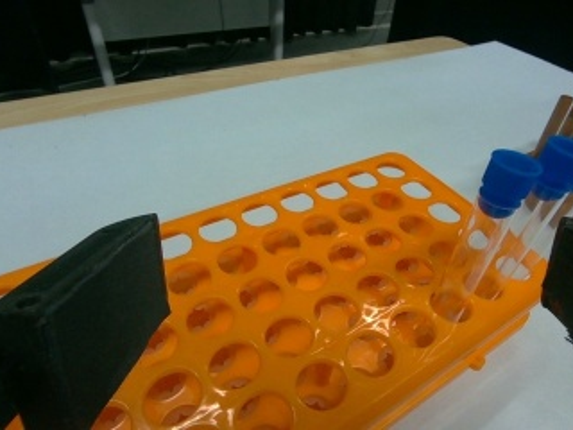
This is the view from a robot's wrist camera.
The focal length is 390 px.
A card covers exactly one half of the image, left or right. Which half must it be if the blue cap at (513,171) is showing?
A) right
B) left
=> B)
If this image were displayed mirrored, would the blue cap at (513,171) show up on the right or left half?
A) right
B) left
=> B)
